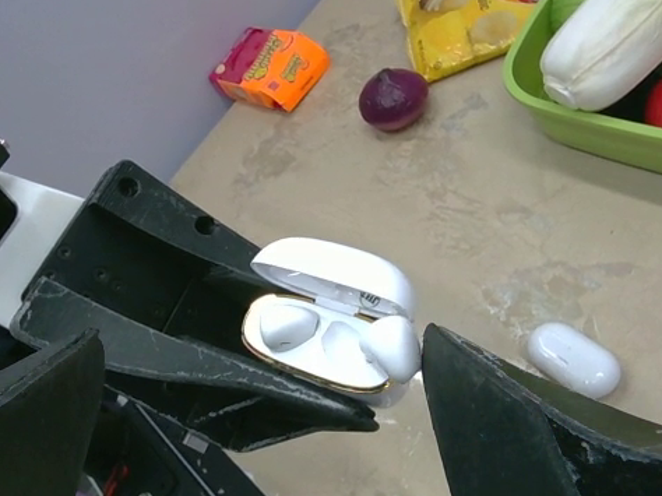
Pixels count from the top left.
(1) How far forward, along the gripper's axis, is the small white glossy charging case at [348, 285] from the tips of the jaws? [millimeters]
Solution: 15 mm.
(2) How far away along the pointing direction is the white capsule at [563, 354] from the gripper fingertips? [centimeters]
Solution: The white capsule at [563, 354] is 13 cm ahead.
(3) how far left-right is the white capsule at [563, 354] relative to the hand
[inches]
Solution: Looks like 9 in to the right.
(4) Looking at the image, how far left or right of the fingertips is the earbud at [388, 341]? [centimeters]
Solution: Approximately 4 cm to the right.
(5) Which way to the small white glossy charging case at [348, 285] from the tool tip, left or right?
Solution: Right, I think.
